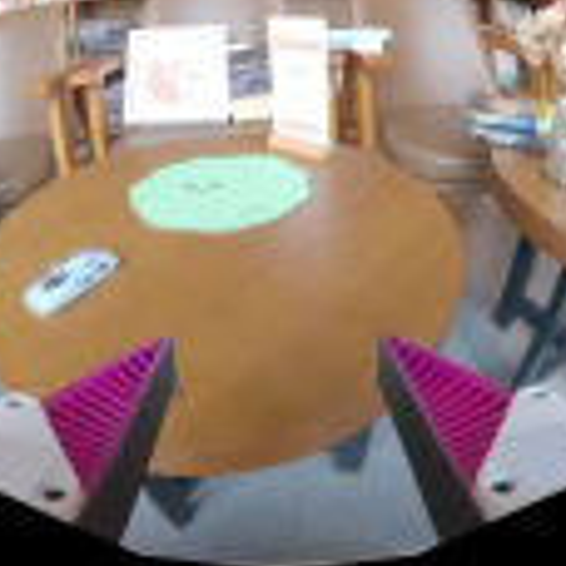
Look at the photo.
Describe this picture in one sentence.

A gripper with two pink-lined fingers faces a wooden table holding a green mat, a small pale object and an upright sign, with chairs and books behind it.

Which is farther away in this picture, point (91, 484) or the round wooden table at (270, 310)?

The round wooden table at (270, 310).

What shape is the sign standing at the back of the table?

It is a tall, upright rectangle.

